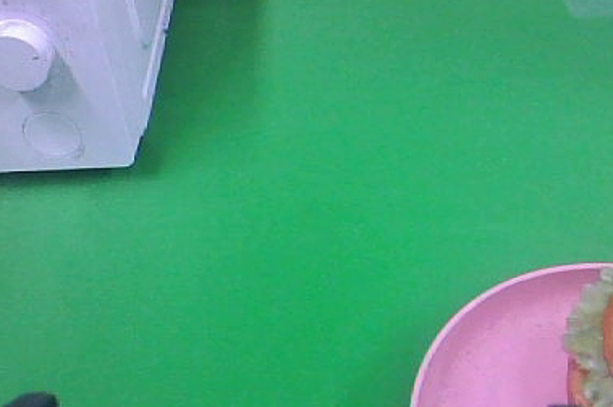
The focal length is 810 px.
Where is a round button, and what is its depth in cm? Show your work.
Location: (16, 55)
Edge pixels: (3, 84), (33, 25)
Span in pixels = √((33 - 3)² + (84 - 25)²) = 66 px
Actual span ≈ 3.7 cm
Distance from the camera = focal length · actual span / span in pixels = 810 · 3.7 / 66 = 45.4 cm
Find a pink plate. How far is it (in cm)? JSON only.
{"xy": [490, 378], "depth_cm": 40.4}
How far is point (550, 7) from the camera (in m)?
0.640
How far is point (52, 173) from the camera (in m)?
0.534
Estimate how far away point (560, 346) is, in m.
0.417
